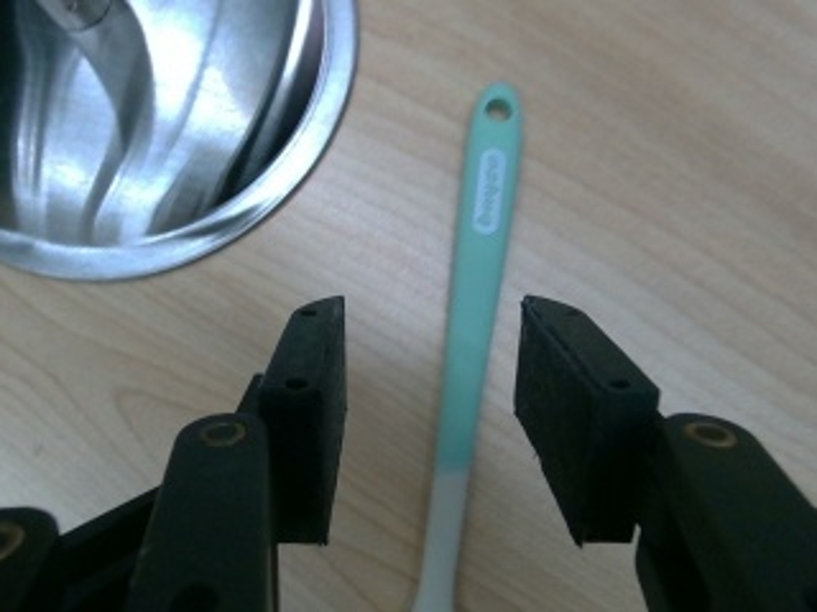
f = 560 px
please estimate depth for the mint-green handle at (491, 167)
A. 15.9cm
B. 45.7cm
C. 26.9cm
A. 15.9cm
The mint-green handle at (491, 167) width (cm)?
1.3cm
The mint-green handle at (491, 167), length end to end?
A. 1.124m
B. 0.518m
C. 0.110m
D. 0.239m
C. 0.110m
